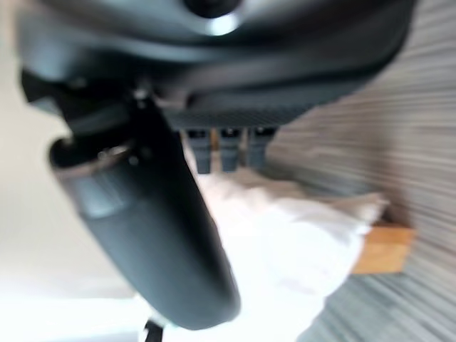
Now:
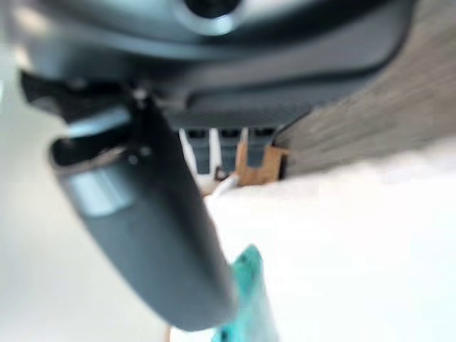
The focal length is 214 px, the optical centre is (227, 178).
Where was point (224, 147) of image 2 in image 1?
on the gripper
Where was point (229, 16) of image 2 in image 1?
moved
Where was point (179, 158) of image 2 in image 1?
on the gripper
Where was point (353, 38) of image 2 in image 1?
on the gripper
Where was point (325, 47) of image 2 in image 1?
on the gripper
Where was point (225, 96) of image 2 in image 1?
on the gripper
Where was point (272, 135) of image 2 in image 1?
on the gripper
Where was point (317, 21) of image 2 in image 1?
on the gripper
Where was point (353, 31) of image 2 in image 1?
on the gripper
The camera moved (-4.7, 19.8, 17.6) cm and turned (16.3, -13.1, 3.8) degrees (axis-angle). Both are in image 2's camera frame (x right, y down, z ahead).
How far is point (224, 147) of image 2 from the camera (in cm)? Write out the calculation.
In image 1: it moves with the camera, so can't triangulate
Depth ≈ 15.0 cm
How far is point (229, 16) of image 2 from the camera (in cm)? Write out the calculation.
In image 1: it moved, so can't triangulate
Depth ≈ 3.9 cm
